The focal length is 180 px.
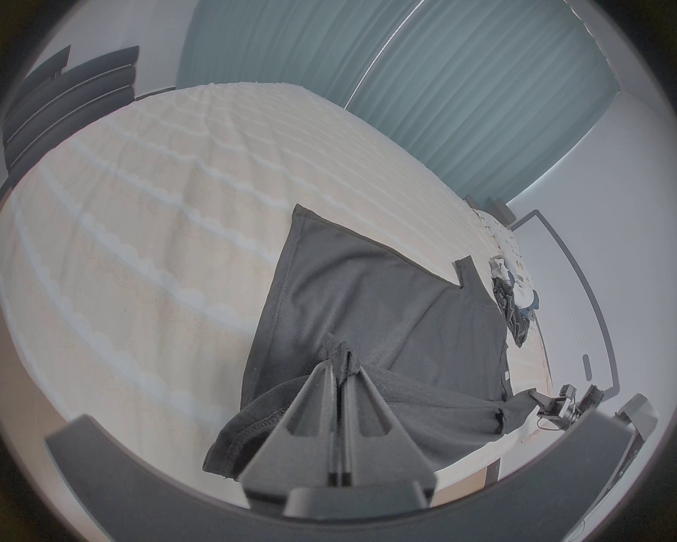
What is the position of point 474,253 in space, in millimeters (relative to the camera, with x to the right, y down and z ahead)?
(528, -65, 602)

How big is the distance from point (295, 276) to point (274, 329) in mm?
58

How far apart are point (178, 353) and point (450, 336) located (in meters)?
0.35

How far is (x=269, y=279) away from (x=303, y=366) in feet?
0.29

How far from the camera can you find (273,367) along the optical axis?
132 mm

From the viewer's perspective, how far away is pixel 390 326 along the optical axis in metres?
0.21

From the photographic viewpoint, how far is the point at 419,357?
20.9 centimetres

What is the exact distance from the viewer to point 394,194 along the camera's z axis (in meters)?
0.46

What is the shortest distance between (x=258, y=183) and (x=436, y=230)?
46.6cm

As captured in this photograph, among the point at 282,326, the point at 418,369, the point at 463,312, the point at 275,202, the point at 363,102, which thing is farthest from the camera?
the point at 363,102

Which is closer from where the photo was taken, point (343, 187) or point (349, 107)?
point (343, 187)

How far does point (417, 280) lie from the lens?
28.7 centimetres

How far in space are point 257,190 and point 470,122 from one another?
1695mm

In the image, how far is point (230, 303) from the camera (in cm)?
14.7

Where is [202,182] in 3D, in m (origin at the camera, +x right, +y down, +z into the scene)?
(-0.171, -0.112, 0.186)

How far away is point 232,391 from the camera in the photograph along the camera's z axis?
0.372 feet

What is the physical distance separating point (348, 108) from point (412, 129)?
20.18 inches

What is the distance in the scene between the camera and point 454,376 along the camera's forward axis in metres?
0.22

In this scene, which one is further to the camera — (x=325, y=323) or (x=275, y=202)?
(x=275, y=202)

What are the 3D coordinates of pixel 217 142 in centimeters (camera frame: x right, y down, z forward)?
(-20.1, -21.5, 23.4)

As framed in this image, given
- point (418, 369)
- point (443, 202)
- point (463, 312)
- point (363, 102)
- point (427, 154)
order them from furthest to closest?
point (427, 154)
point (363, 102)
point (443, 202)
point (463, 312)
point (418, 369)

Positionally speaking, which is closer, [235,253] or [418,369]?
[235,253]

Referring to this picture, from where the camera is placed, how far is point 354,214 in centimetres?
30.8
